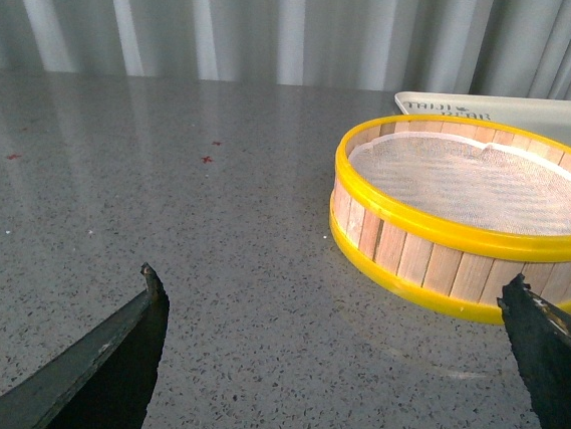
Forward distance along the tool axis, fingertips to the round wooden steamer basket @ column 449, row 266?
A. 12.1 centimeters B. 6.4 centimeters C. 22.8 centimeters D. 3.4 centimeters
A.
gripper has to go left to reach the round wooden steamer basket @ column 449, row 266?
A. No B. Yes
A.
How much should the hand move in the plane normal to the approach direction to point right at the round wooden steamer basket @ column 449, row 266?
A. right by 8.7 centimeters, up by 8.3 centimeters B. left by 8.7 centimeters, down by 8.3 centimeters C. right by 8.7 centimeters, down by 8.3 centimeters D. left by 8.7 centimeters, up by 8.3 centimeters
C.
